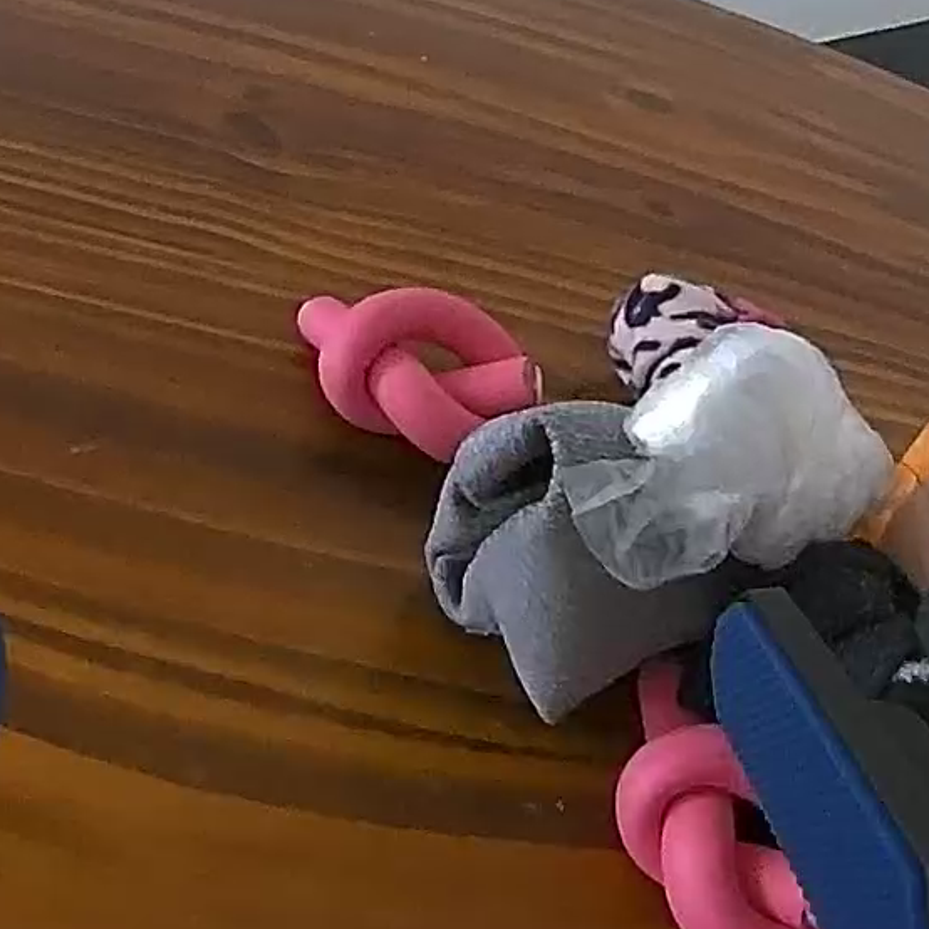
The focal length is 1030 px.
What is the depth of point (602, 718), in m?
0.229
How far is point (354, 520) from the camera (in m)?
0.261
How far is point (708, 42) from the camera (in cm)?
60.5
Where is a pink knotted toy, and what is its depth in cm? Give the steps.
Location: (373, 378)
Edges: (336, 410), (480, 312)
Apparent size = √((480 - 336)² + (410 - 312)²) = 174 px
Actual size ≈ 4.8 cm
Depth = focal length · actual size / apparent size = 1030 · 4.8 / 174 = 28.4 cm
